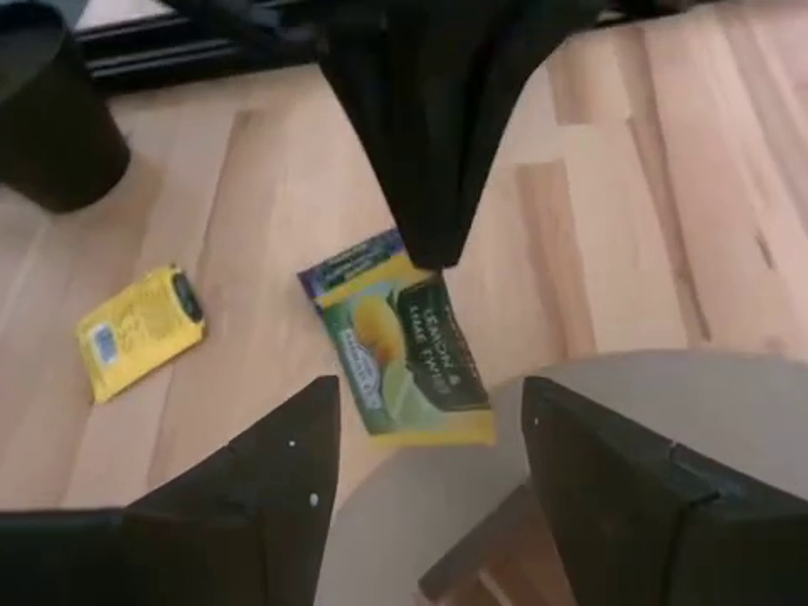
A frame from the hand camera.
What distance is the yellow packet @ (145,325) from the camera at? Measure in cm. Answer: 32.4
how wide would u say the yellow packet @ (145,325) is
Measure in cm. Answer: 7.3
